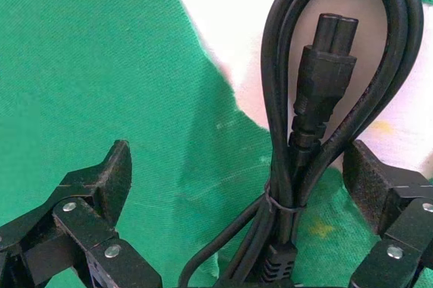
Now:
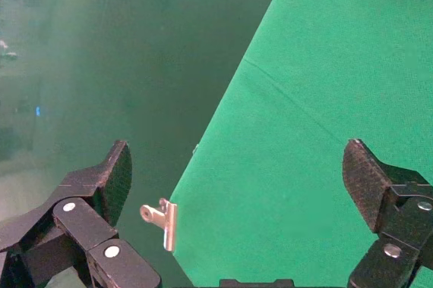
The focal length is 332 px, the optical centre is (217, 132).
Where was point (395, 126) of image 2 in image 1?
[40, 48]
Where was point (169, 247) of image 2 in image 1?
out of view
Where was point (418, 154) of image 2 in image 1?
[71, 70]
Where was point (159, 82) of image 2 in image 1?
out of view
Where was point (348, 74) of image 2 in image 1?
out of view
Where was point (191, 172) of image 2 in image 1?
out of view
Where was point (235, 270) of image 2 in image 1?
hidden
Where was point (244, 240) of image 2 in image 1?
hidden
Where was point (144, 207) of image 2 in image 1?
out of view
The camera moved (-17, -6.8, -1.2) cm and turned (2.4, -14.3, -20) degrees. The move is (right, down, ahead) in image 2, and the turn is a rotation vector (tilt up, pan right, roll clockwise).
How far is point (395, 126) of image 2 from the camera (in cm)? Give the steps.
Same point in image 1: (40, 48)
Lens distortion: small
Without the rotation = (40, 48) rotated by (-2.4, 14.3, 20) degrees = (168, 32)
Disparity in x = 168 - 395 = -227 px
Pixels from centre = 168 - 217 = -49 px
Depth = (focal length × move right - pixels from centre × move ahead) / disparity = (332 × (-17) - (-49) × (-1.2)) / (-227) = (-5644 - 58.8) / (-227) = -5702.8 / (-227) = 25.1 cm
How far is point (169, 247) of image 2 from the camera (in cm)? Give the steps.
Same point in image 1: out of view, so can't triangulate
Estimated depth ≈ 47.6 cm
